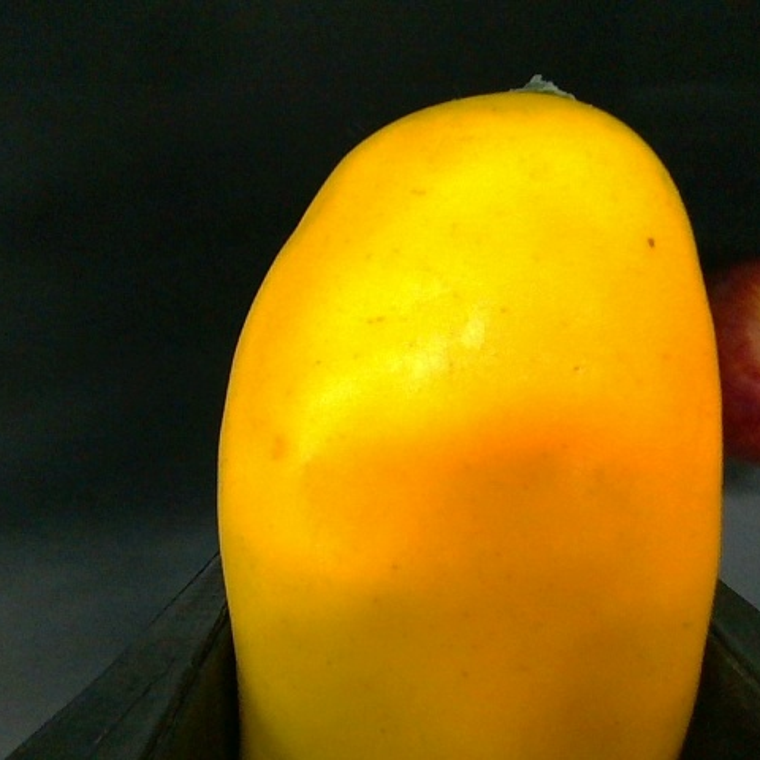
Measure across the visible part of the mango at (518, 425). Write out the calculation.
True size: about 5.5 cm
Endpoints: (222, 425), (721, 425)
Size in the image = 721 - 222 = 499 px
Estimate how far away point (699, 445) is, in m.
0.07
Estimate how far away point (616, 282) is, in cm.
6.2
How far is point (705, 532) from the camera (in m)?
0.07
